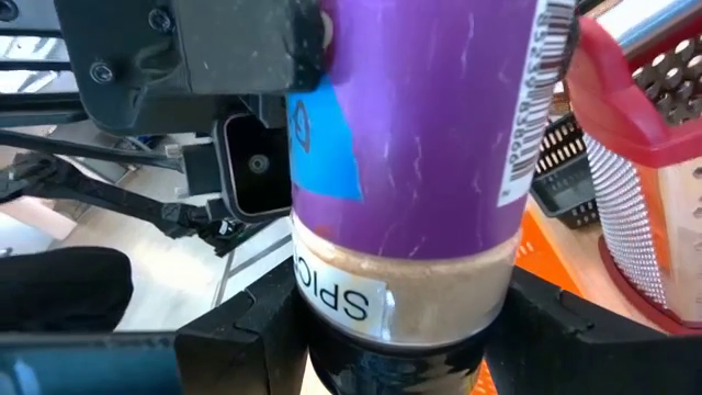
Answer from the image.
Would light from a torch held at the grater at 642,164 have to travel right or left across the picture to reach the jar at 422,143?
Answer: left
Sweeping the jar at 422,143 away from the grater at 642,164 means moving it which way in the image, right or left?
Answer: left
